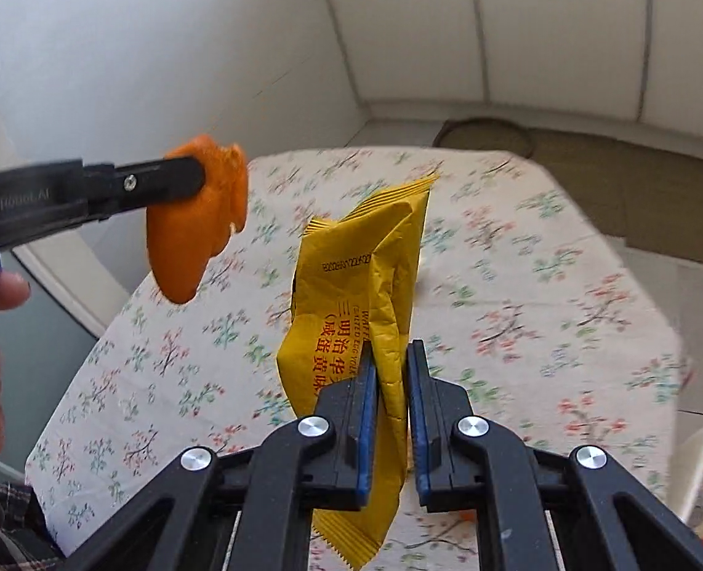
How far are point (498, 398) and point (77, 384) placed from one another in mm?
495

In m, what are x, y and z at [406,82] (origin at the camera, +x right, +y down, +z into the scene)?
(0.142, -0.557, 0.932)

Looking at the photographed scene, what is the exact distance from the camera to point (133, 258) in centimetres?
59.7

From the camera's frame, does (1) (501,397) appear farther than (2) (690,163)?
No

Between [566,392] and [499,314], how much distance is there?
8.9 cm

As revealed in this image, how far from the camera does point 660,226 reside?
0.57m

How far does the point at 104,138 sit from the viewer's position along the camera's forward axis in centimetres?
49.4

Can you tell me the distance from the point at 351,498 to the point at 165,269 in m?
0.13

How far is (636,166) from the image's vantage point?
27.12 inches

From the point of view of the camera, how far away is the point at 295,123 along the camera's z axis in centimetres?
87.4

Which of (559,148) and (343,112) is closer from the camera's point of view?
(559,148)

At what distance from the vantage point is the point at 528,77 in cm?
74.4

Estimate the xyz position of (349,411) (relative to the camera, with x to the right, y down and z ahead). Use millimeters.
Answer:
(-1, 30, 87)

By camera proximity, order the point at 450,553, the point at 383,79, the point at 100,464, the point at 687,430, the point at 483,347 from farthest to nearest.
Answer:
the point at 383,79, the point at 687,430, the point at 100,464, the point at 483,347, the point at 450,553

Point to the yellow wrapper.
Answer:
(364, 310)

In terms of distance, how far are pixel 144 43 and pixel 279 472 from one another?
27.93 inches

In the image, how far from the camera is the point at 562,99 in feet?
2.43

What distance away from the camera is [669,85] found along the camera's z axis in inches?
21.26
